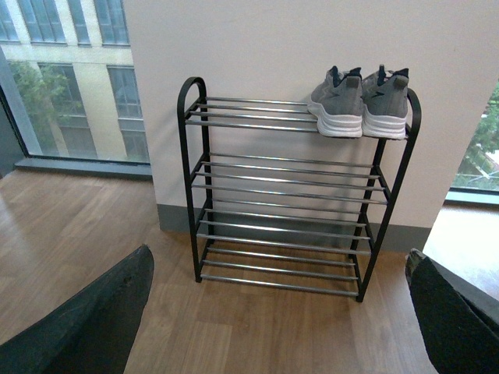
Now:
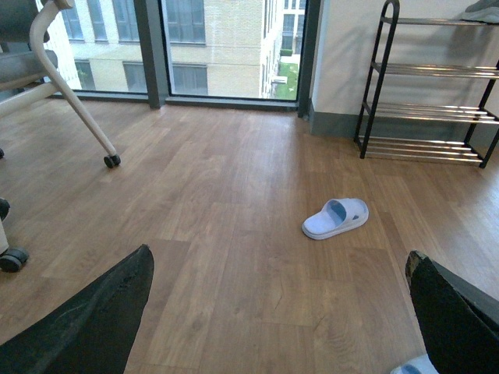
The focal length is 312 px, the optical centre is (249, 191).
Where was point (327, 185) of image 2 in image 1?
hidden
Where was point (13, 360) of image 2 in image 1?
on the gripper
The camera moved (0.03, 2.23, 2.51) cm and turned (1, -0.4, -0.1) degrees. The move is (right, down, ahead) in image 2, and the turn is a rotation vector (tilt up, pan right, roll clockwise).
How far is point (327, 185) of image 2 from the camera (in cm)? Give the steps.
In image 1: hidden, so can't triangulate
Estimated depth ≈ 109.7 cm
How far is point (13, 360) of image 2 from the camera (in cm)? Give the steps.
In image 1: it moves with the camera, so can't triangulate
Estimated depth ≈ 5.8 cm
